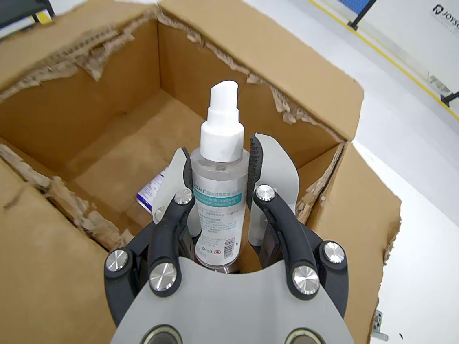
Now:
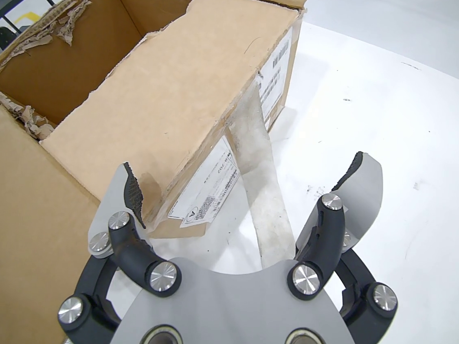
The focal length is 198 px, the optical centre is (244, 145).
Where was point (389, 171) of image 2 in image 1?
hidden
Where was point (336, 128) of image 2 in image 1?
hidden
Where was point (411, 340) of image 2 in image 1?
out of view
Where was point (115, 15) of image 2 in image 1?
[147, 51]
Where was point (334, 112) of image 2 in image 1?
hidden
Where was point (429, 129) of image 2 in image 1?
hidden
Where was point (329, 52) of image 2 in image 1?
hidden
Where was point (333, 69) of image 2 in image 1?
hidden
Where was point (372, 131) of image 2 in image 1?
hidden
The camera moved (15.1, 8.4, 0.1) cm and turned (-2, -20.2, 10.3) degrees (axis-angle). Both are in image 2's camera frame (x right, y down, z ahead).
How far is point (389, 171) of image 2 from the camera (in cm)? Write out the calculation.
Same point in image 1: hidden, so can't triangulate
Depth by eye ≈ 26.8 cm
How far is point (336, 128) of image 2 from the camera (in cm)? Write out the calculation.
Same point in image 1: hidden, so can't triangulate
Depth by eye ≈ 30.3 cm
